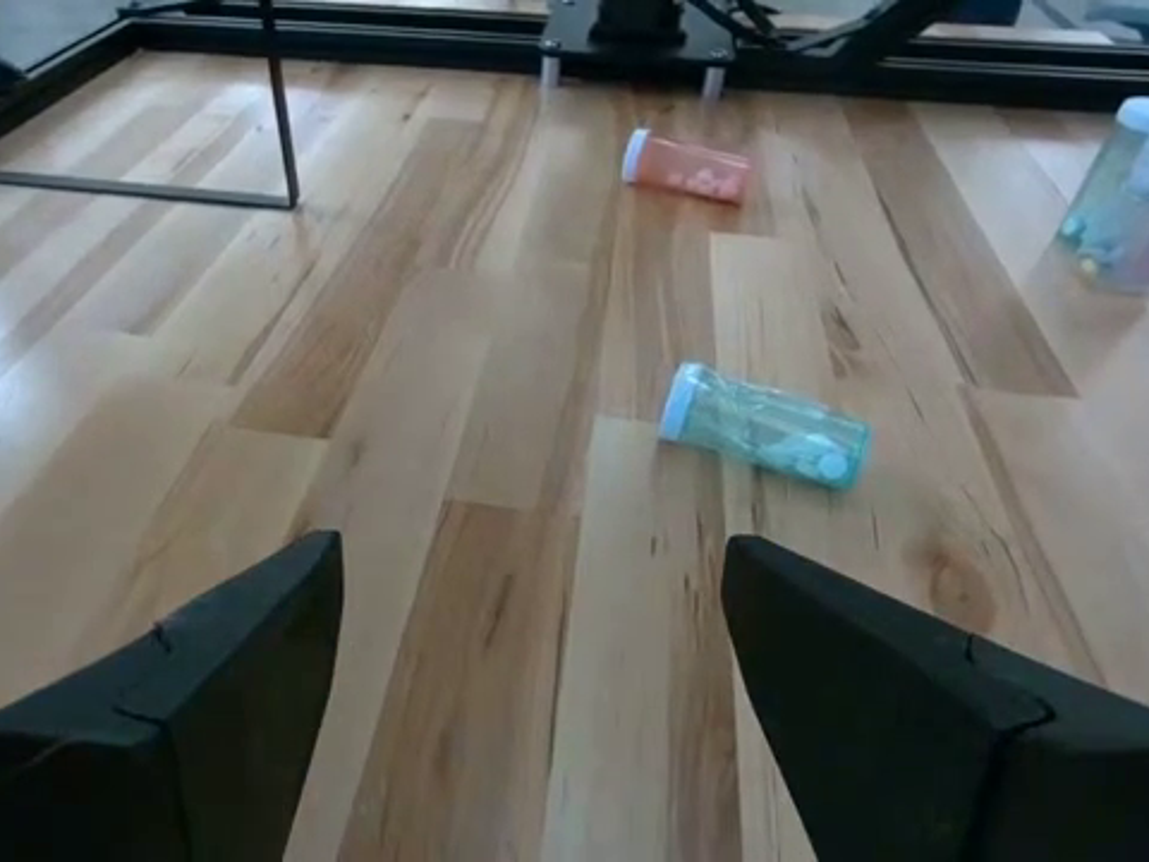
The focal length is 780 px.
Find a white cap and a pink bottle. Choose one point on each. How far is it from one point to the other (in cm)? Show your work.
White cap: at (1147, 111), depth ≈ 32.0 cm
Pink bottle: at (690, 168), depth ≈ 38.9 cm
Offset across the image ≈ 17.3 cm
Depth offset = 38.9 − 32.0 = 6.9 cm
Total distance = √(offset across the image² + depth offset²) = √(17.3² + 6.9²) = 18.6 cm
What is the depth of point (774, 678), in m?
0.093
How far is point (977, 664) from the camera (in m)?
0.069
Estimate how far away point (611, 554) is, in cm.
23.0
